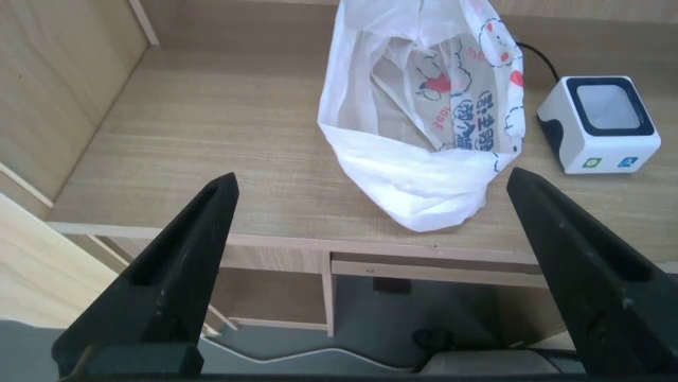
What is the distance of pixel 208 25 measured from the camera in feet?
1.920

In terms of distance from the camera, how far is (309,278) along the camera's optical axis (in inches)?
37.28

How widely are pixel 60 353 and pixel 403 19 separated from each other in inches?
21.62

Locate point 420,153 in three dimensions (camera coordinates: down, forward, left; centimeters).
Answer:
(-4.5, 33.6, -8.1)

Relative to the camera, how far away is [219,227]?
11.6 centimetres

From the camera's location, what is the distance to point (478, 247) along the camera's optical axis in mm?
377

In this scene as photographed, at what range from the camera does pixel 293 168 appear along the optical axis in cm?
42.7

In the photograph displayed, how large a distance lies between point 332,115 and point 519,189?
0.889 ft

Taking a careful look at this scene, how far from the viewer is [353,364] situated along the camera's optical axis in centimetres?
94.2

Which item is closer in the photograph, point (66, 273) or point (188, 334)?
point (188, 334)

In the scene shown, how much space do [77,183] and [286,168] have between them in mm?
243

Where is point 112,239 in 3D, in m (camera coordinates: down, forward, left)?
(0.048, 0.440, 0.277)

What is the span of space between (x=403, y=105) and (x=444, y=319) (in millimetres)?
738

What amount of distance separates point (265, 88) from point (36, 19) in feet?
0.823

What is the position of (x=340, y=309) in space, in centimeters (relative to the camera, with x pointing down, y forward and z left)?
(31.3, 102.0, -1.5)

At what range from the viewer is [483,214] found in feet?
1.309

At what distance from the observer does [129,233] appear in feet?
1.293

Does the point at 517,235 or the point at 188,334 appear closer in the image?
the point at 188,334

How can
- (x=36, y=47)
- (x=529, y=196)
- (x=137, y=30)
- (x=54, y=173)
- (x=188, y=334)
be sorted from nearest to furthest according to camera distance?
(x=188, y=334) < (x=529, y=196) < (x=36, y=47) < (x=54, y=173) < (x=137, y=30)

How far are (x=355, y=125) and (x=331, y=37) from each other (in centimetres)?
23.1

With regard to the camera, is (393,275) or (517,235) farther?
(393,275)

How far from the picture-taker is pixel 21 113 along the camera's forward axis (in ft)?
1.165

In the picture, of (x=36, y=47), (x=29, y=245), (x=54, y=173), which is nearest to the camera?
(x=36, y=47)
